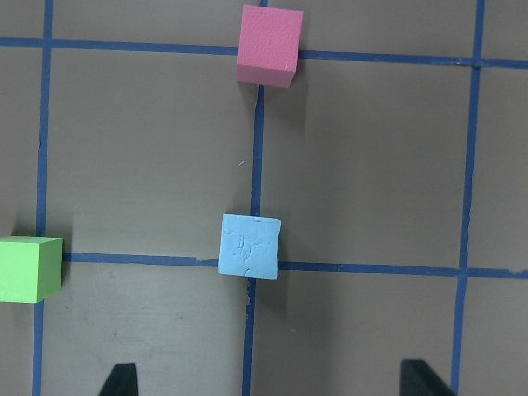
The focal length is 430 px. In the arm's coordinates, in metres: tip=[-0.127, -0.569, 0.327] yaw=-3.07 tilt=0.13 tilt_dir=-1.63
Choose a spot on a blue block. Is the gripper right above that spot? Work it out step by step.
Blue block: pixel (250, 238)
Spot straight below the gripper: (243, 278)
Error right in the image ~ 0.007 m
Error up in the image ~ 0.040 m
Image right, in the arm's axes = (cos(yaw), sin(yaw)) = (cos(-3.07), sin(-3.07)) = (-0.997, -0.072)
Image up, in the arm's axes = (-sin(yaw), cos(yaw)) = (0.072, -0.997)
Move = error right * image right + error up * image up = 0.007 * (-0.997, -0.072) + 0.040 * (0.072, -0.997) = (-0.004, -0.040) m
Target = tip + move = (-0.127, -0.569) + (-0.004, -0.040) = (-0.131, -0.609) m
Length of the move = sqrt((-0.004)**2 + (-0.040)**2) = 0.040 m
Lined up (within 0.02 m)? 0.040 >= 0.02, so no
